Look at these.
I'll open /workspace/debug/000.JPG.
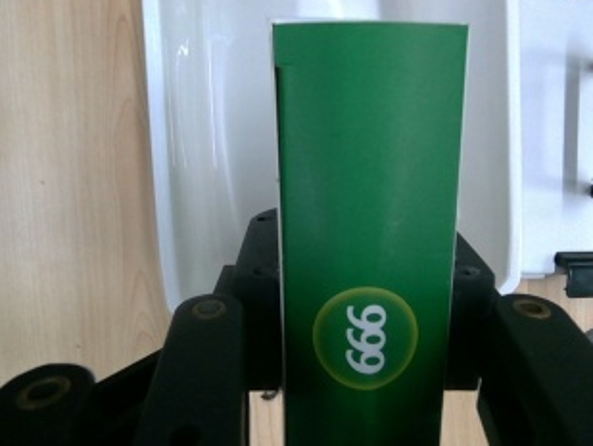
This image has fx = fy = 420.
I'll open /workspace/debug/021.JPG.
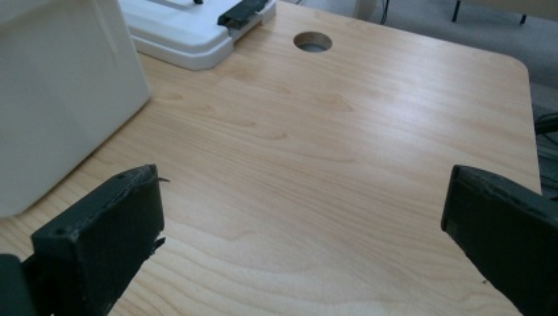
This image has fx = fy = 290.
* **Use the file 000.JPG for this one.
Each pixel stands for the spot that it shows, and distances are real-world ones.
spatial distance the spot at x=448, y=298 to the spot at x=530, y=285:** 332 millimeters
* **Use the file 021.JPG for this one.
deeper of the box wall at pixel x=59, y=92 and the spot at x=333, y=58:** the spot at x=333, y=58
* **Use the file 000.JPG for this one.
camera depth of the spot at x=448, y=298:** 71 millimeters
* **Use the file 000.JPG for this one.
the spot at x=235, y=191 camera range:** 318 millimeters
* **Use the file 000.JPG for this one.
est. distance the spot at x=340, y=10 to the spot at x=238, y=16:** 76 millimeters
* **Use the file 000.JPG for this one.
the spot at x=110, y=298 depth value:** 315 millimeters
